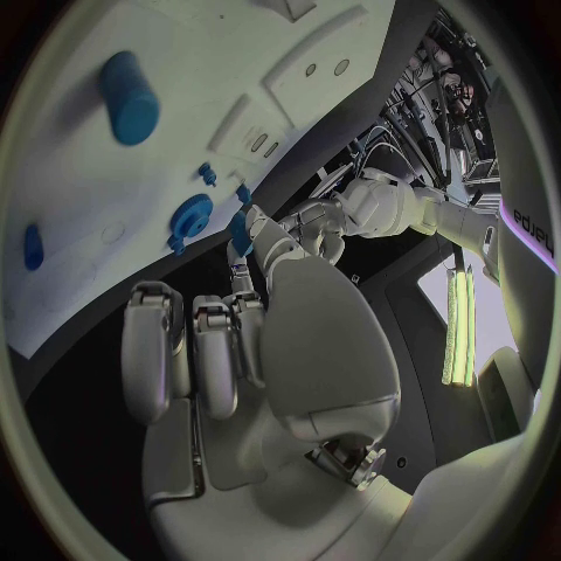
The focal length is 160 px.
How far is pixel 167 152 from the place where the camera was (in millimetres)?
86

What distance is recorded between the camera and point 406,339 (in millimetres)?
1405

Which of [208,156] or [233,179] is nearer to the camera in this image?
[208,156]

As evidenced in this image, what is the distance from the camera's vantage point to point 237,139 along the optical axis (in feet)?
0.41

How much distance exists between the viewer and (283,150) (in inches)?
8.61

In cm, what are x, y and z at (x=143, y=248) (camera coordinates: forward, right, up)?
(14.6, -15.8, 3.1)

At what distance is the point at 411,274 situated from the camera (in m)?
2.04

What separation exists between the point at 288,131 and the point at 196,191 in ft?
0.44

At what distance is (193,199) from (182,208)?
1.5 cm

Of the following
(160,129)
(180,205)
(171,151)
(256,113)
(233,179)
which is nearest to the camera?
(160,129)

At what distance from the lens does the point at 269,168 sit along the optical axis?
0.26 m

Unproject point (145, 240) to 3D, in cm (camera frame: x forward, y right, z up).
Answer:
(14.0, -14.8, 3.7)

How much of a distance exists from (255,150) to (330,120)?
7.44 inches

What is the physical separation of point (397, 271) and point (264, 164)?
3.07 m

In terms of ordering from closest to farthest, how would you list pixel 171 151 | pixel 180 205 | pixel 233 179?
pixel 171 151 < pixel 180 205 < pixel 233 179

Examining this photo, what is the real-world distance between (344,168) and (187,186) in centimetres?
151.5

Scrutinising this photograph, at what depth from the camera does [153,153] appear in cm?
7.6

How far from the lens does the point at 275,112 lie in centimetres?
12.8

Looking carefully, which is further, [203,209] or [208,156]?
[203,209]

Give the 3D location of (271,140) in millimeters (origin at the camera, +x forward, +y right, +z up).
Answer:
(167, -6, 140)

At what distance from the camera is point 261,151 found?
0.570 feet

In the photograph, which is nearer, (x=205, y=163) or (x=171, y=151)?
(x=171, y=151)

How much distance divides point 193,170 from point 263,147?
0.297 feet
